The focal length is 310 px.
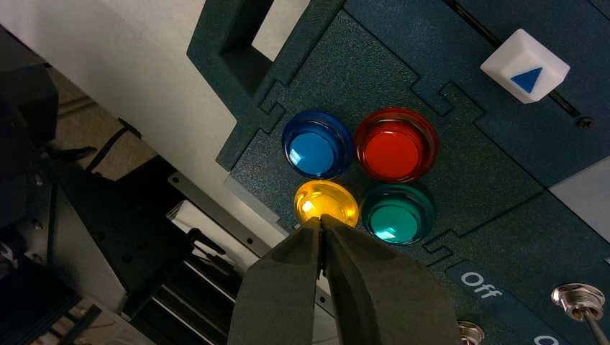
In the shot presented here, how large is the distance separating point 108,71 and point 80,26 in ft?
0.142

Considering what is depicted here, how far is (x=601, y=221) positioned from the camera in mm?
112

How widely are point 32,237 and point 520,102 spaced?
35.8 cm

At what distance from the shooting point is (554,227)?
0.119m

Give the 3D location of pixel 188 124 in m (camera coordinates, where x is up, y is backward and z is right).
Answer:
(0.043, -0.285, -0.107)

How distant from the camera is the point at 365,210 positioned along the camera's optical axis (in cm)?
14.2

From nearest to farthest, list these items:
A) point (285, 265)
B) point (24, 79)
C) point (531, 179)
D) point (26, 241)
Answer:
1. point (285, 265)
2. point (531, 179)
3. point (24, 79)
4. point (26, 241)

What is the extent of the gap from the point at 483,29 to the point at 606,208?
0.079 meters

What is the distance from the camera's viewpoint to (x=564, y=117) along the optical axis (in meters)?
0.100

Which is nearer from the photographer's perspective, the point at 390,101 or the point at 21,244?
the point at 390,101

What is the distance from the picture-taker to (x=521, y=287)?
0.137 meters

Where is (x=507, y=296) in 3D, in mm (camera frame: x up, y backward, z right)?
(-59, -142, 96)

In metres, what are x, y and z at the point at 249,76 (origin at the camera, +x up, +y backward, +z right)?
(0.045, -0.145, -0.025)

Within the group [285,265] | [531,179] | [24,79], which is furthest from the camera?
[24,79]

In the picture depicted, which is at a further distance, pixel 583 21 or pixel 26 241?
pixel 26 241

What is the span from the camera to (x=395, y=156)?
4.77 inches

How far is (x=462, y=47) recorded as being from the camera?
10.1 cm

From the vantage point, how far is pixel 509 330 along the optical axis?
0.151 meters

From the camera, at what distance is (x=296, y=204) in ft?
0.520

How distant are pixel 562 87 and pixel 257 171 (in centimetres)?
12.8

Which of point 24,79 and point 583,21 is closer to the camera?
point 583,21

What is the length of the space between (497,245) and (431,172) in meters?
0.044

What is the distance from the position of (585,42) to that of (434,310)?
9.0 centimetres
